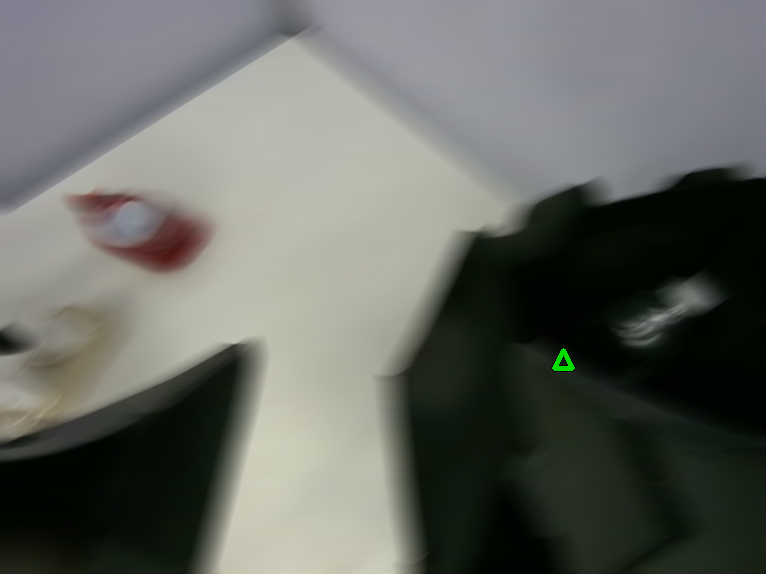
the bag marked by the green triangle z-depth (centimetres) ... 12.3
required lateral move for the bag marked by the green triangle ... right
